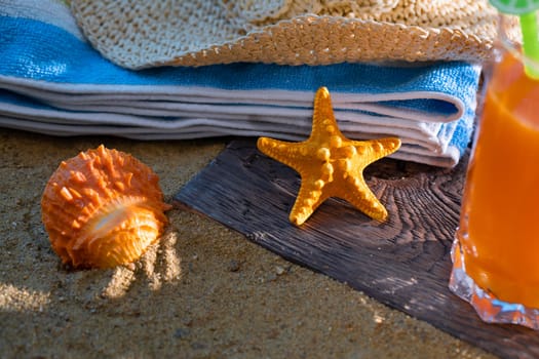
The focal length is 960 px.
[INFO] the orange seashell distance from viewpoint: 0.527 m
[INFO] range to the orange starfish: 0.545 m
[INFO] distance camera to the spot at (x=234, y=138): 0.624 m
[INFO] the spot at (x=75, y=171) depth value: 0.529 m
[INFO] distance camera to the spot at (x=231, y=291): 0.522 m
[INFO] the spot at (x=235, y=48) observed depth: 0.582 m
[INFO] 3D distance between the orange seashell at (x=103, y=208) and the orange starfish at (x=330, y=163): 0.129 m
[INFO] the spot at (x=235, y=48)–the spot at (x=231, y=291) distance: 0.152 m
